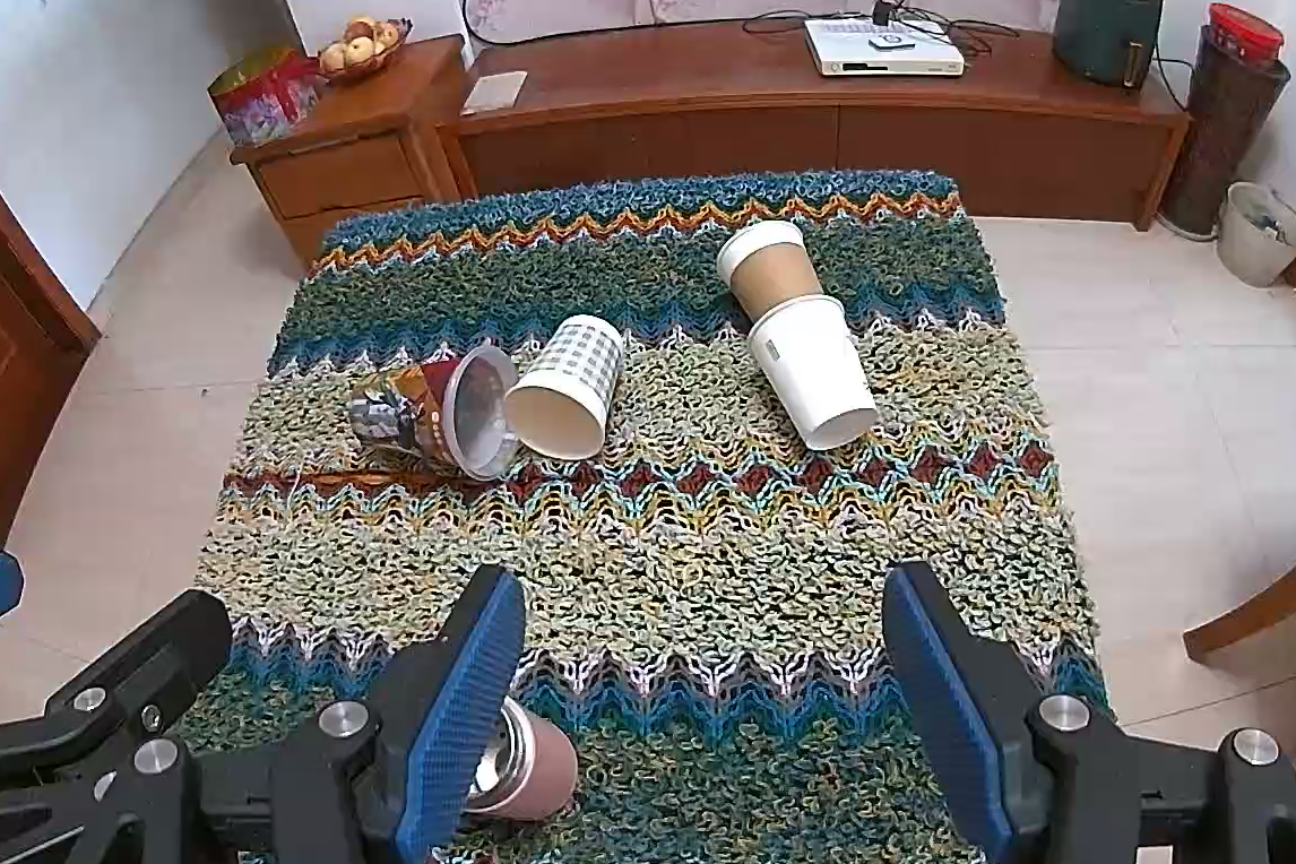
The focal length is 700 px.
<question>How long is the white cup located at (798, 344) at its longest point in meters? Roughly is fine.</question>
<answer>Around 0.10 m</answer>
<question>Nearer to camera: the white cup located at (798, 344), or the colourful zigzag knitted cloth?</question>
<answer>The colourful zigzag knitted cloth</answer>
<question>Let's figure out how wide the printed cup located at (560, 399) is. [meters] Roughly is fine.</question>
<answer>Around 0.06 m</answer>
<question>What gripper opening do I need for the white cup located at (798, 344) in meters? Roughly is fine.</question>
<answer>Around 0.06 m</answer>
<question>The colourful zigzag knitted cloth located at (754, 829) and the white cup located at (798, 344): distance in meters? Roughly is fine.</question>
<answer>Around 0.29 m</answer>
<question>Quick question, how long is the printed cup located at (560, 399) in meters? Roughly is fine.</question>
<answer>Around 0.10 m</answer>
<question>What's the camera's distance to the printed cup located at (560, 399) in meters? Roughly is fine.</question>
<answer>Around 0.43 m</answer>
